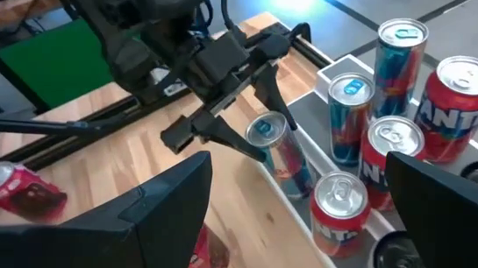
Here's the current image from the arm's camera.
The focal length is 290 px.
From the camera's view, does the gripper sit left or right of the red Fanta can at x=339, y=208?
Left.
Please state whether the blue-tabbed can at x=269, y=136 is down or up from the red Fanta can at x=339, y=208 in the image frame.
Up.
Alignment check: must the blue-tabbed can at x=269, y=136 move left or right in the picture to be in line with the fixed gripper?
Right.
